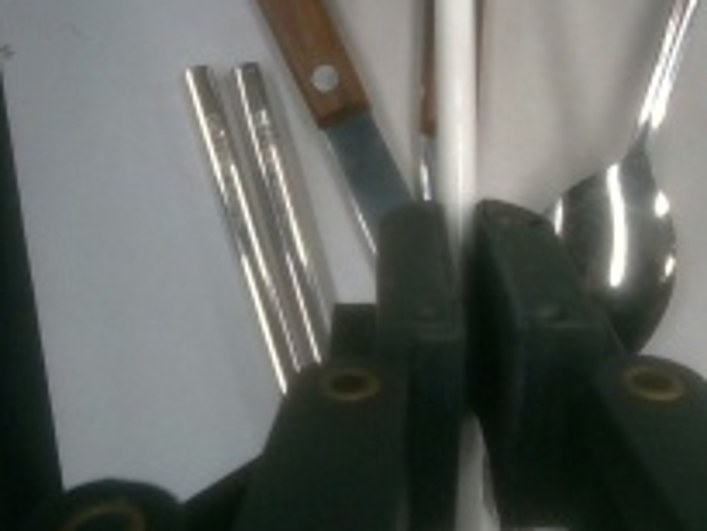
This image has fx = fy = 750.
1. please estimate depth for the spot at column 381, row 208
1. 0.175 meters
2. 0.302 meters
1
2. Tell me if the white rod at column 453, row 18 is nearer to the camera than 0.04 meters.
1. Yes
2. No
2
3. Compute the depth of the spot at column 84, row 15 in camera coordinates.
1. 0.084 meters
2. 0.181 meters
2
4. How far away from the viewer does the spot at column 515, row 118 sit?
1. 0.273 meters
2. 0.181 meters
2
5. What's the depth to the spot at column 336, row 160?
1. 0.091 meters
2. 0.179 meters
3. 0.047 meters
2
